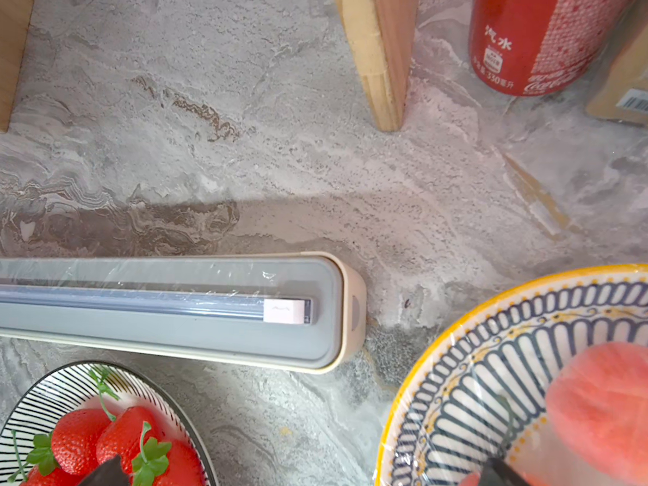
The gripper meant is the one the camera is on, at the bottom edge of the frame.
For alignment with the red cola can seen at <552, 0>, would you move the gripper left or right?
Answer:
right
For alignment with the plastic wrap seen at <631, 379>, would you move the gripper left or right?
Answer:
right
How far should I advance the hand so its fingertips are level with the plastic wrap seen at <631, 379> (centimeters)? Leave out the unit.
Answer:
4
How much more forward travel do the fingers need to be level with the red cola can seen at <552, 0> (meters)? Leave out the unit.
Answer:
0.11
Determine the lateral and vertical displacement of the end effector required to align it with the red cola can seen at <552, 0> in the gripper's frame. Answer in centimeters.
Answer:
right by 10, up by 11
